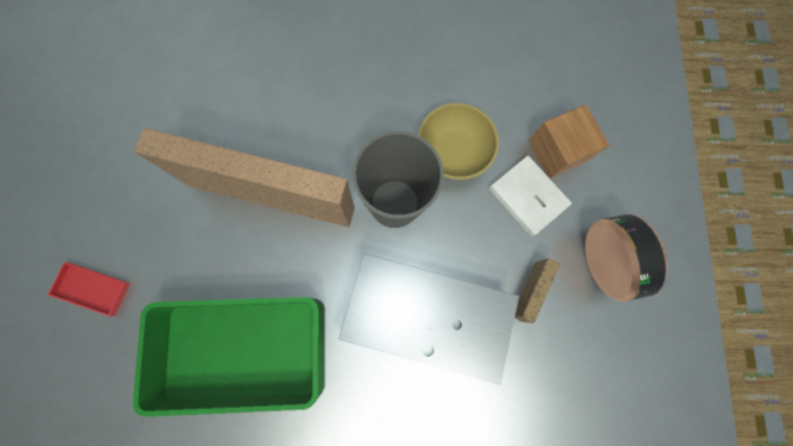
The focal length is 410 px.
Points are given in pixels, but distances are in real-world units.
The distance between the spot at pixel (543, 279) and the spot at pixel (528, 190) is 10.4 centimeters.
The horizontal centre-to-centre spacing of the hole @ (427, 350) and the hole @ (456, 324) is 3.6 centimeters.
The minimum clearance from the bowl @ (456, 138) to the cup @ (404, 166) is 1.8 centimeters.
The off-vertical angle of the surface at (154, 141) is 90°.
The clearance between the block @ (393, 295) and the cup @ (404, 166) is 3.5 centimeters.
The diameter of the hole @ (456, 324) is 1.0 centimeters.
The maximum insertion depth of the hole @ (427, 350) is 0.8 centimeters.
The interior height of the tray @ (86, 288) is 0.8 centimeters.
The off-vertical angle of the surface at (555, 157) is 1°.
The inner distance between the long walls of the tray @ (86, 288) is 3.2 centimeters.
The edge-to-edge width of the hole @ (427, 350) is 1.2 centimeters.
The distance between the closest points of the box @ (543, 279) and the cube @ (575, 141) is 9.9 centimeters.
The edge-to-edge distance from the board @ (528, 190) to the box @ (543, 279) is 2.8 centimeters.
